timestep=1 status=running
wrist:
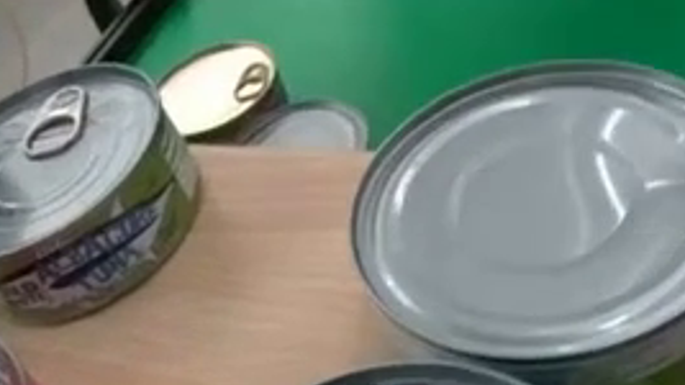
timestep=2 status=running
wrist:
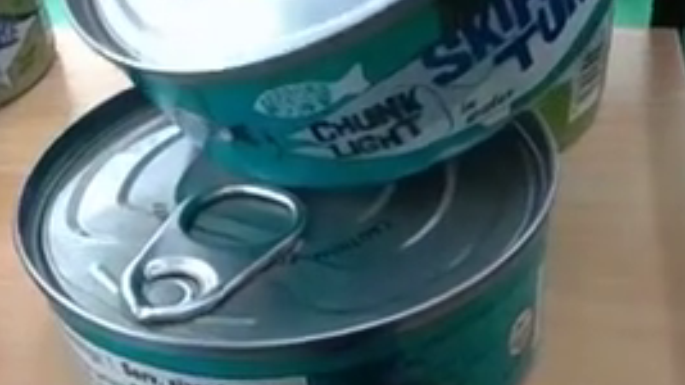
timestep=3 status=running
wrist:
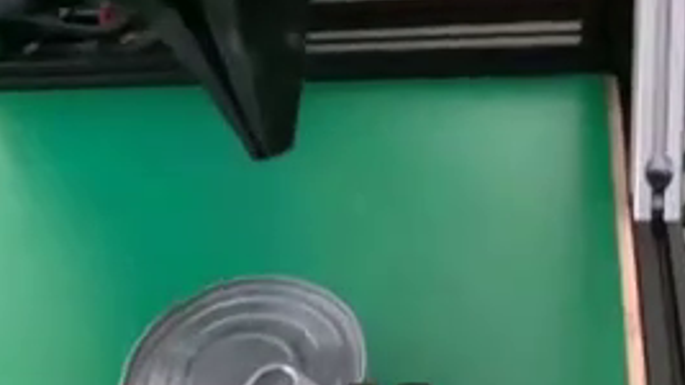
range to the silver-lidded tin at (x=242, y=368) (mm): 280
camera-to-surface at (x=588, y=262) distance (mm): 334
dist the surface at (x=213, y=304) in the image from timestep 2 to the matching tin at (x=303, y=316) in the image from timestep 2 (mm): 13
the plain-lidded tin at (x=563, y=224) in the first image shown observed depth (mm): 170
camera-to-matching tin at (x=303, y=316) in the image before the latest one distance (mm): 108
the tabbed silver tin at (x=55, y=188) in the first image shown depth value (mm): 244
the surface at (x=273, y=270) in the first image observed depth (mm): 236
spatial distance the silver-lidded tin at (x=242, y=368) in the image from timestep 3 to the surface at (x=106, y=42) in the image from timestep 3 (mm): 280
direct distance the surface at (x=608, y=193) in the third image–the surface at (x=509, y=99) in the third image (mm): 84
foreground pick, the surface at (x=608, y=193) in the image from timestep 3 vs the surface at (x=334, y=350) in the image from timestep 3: surface at (x=334, y=350) in the image from timestep 3
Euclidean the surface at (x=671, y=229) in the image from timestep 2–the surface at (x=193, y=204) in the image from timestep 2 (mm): 96
